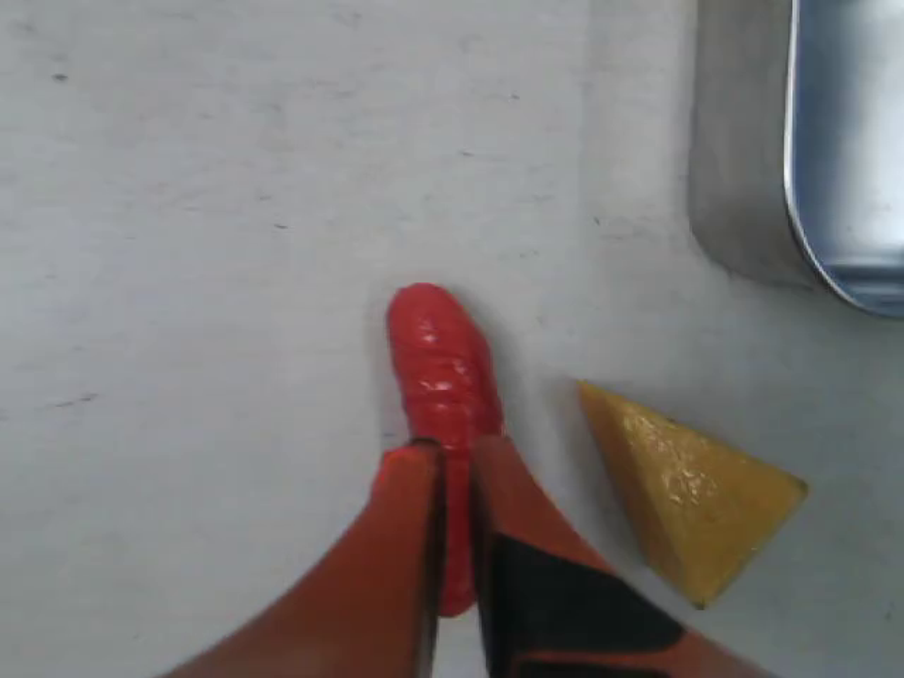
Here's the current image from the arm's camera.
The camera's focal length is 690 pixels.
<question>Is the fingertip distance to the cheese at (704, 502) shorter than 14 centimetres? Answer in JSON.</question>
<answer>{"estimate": true}</answer>
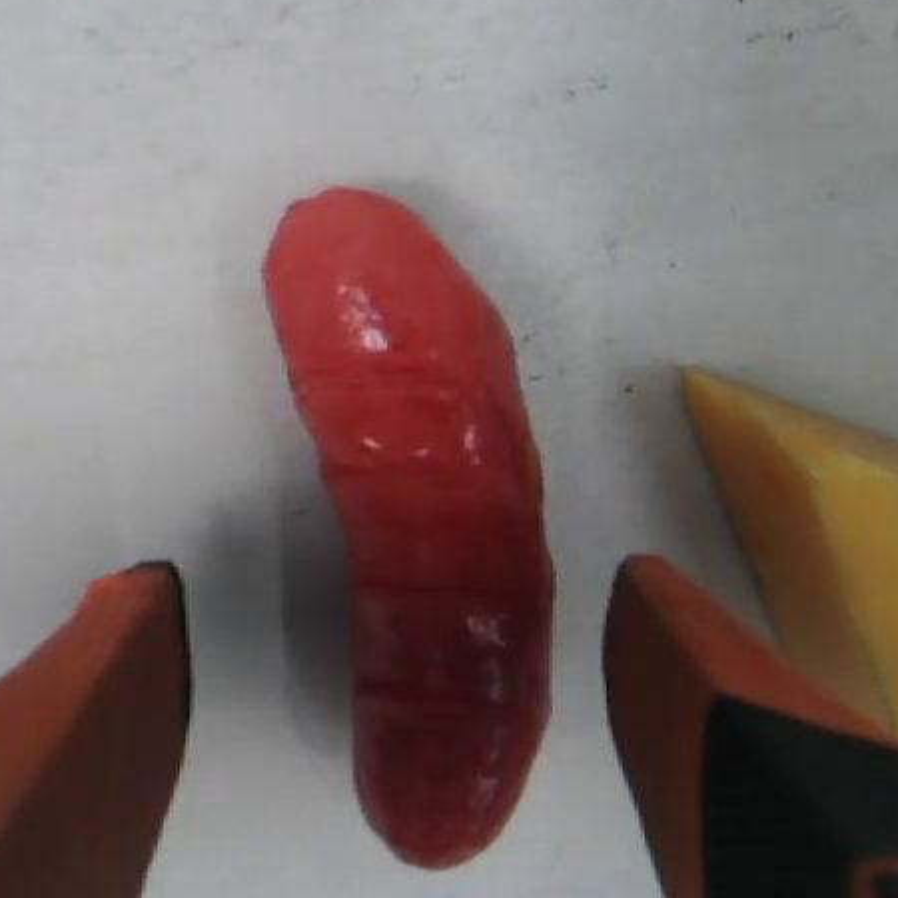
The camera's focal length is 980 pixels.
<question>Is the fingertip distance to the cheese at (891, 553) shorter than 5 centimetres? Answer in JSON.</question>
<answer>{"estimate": false}</answer>
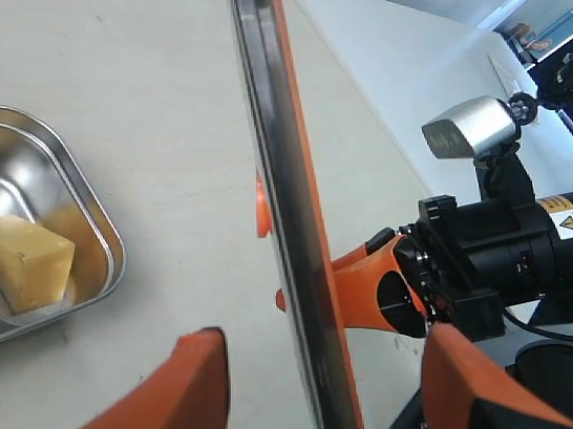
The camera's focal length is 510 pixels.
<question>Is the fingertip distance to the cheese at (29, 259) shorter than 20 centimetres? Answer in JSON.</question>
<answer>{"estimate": false}</answer>
